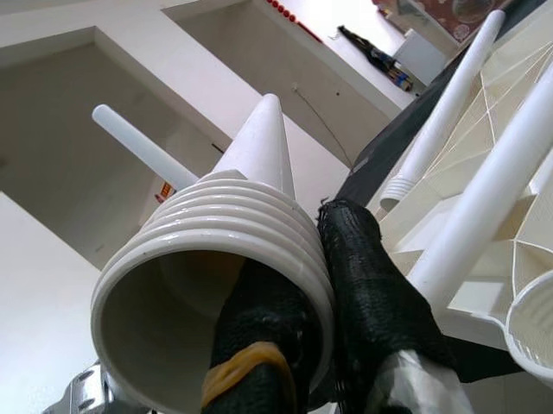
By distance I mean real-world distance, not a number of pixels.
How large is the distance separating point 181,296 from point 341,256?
0.171 feet

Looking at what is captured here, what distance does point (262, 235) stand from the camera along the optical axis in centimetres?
6.1

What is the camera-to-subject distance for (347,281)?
0.061m

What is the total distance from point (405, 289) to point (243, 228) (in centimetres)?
3.0

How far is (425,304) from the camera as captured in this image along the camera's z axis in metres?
0.062

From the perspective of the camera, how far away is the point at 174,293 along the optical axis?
9.6 cm

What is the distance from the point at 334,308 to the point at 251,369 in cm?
1.8

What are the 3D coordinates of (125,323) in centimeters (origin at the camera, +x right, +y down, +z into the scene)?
(-3.0, 2.5, 7.1)

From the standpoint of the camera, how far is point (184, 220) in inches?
2.49

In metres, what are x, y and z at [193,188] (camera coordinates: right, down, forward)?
(-0.019, -0.003, 0.080)

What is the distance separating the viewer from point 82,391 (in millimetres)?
273

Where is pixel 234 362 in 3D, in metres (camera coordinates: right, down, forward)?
(-0.007, 0.028, 0.061)

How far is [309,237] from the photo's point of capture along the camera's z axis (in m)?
0.073

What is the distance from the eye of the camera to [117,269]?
0.061 m

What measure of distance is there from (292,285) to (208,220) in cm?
1.9

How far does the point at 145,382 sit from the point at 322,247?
0.046 m

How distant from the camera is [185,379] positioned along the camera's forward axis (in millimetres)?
76
